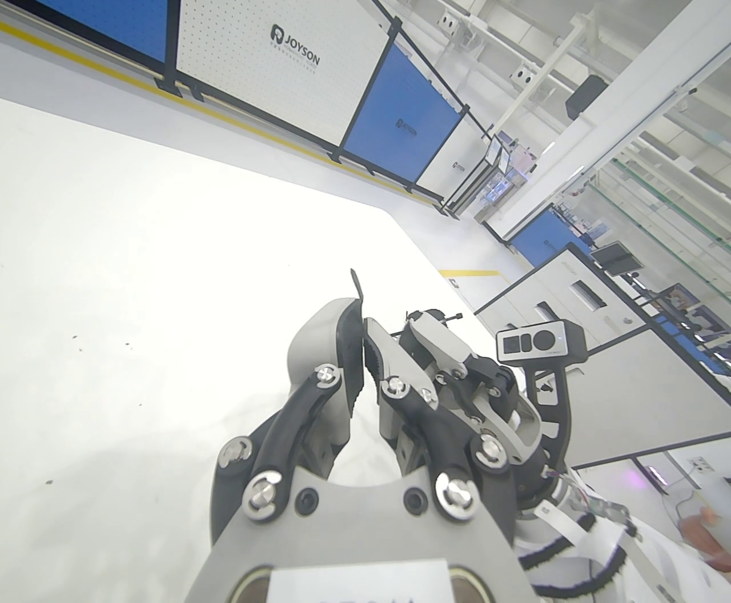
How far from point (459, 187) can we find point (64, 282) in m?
3.67

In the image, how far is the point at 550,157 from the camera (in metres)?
2.88

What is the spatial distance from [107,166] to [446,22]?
5.41m

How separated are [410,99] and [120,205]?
8.551ft

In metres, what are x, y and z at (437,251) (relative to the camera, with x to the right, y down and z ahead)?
(0.661, -0.583, 2.252)

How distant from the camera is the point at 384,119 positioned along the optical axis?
2168 mm

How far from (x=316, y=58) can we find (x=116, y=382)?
7.422 feet

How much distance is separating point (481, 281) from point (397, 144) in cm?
151.2

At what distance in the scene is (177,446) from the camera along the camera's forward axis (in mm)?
175

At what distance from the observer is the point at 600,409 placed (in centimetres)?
78.9

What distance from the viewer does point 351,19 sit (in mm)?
1555

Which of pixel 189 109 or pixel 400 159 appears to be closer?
pixel 189 109

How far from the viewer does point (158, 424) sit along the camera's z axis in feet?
0.58

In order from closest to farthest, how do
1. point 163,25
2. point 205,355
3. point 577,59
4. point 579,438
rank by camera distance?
1. point 205,355
2. point 579,438
3. point 163,25
4. point 577,59

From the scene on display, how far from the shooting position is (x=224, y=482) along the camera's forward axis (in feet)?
0.22

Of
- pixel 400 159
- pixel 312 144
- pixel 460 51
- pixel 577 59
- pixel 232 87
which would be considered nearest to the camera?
pixel 232 87

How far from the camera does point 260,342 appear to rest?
0.26 metres

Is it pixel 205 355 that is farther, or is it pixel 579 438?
pixel 579 438

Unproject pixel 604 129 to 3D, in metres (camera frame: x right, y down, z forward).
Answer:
(2.437, -1.906, 2.515)

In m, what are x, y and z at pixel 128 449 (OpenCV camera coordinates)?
(-0.148, 0.083, 0.161)

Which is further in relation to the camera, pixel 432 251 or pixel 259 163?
pixel 432 251

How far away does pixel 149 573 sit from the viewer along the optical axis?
0.13 m

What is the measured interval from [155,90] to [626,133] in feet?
12.72
